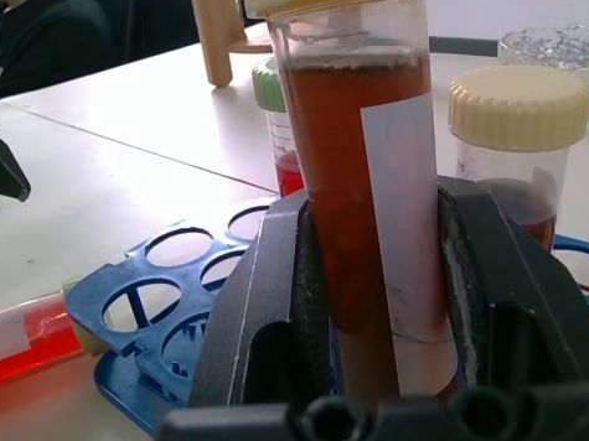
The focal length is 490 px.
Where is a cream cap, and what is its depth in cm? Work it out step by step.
Position in the image: (507, 109)
Endpoints: (449, 109), (588, 109)
Apparent size = 588 - 449 = 139 px
Physical size ≈ 3.3 cm
Distance from the camera = focal length × physical size / apparent size = 490 × 3.3 / 139 = 11.6 cm
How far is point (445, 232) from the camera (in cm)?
8.2
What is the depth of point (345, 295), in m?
0.09
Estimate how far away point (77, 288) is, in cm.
17.9
